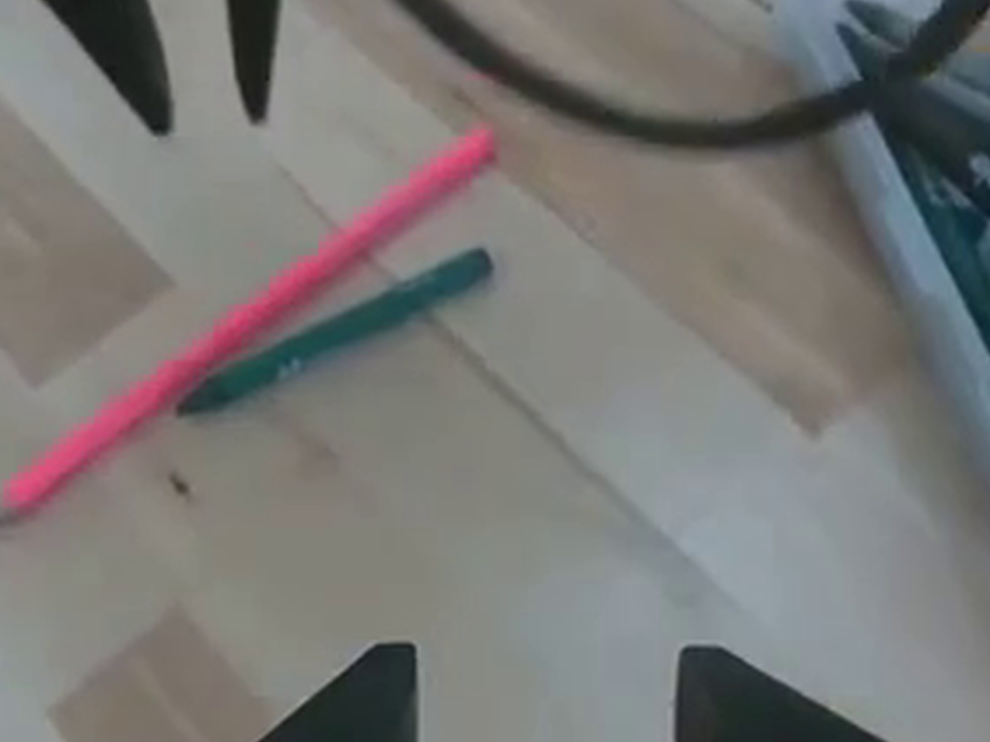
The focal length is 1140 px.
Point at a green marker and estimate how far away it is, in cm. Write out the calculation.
Position in the image: (393, 309)
Edges: (177, 412), (492, 261)
Size in the image = √((492 − 177)² + (412 − 261)²) = 349 px
Physical size ≈ 9.0 cm
Depth = focal length × physical size / size in the image = 1140 × 9.0 / 349 = 29.4 cm
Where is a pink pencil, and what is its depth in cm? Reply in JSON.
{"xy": [463, 159], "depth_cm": 31.0}
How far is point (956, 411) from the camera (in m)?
0.27
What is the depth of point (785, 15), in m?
0.32
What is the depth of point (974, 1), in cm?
31.7
